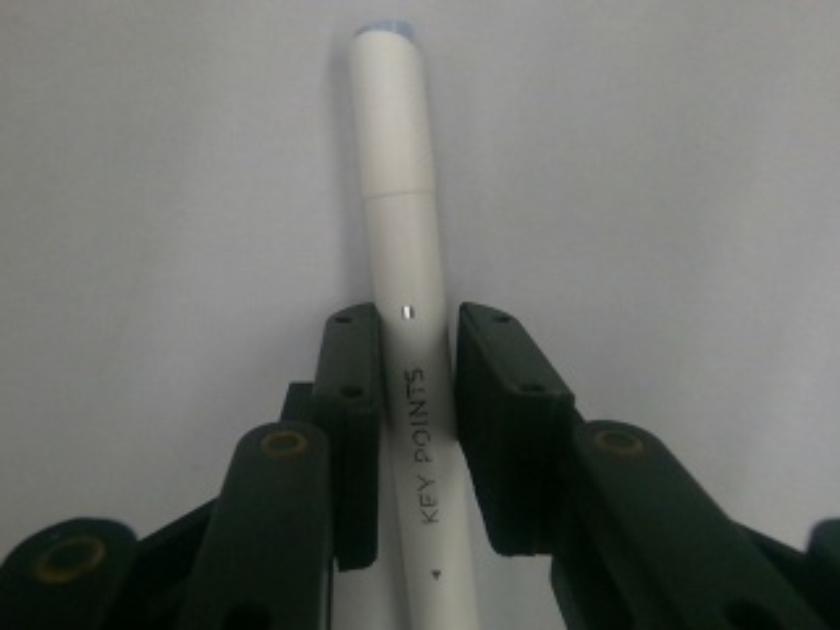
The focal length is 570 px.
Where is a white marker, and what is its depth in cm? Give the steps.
Location: (397, 169)
Endpoints: (381, 331), (446, 325)
Size in pixels = √((446 - 381)² + (331 - 325)²) = 65 px
Actual size ≈ 1.0 cm
Depth = focal length · actual size / size in pixels = 570 · 1.0 / 65 = 8.8 cm
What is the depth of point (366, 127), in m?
0.084
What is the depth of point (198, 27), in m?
0.101
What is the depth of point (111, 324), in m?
0.105
